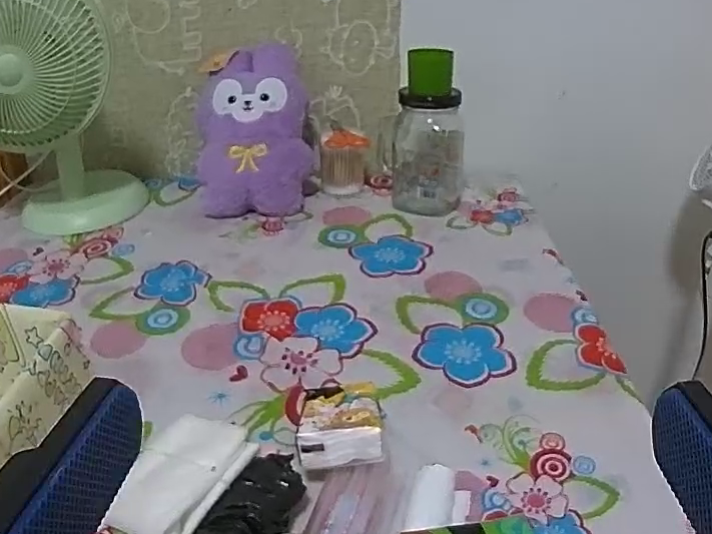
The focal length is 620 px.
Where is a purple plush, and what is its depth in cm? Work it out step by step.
Position in the image: (256, 132)
Opposite edges: (199, 132), (304, 130)
Size in pixels = sqrt((304 - 199)**2 + (132 - 130)**2) = 105 px
True size ~ 12.6 cm
Depth = focal length * true size / size in pixels = 620 * 12.6 / 105 = 74.4 cm
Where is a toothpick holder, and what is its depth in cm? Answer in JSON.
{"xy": [342, 163], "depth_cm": 75.1}
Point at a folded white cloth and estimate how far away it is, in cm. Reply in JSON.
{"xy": [189, 474], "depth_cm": 30.2}
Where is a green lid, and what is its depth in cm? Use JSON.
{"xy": [430, 73], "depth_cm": 66.3}
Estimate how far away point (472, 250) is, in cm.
63.5
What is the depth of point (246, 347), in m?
0.478
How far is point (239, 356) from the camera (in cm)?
46.6
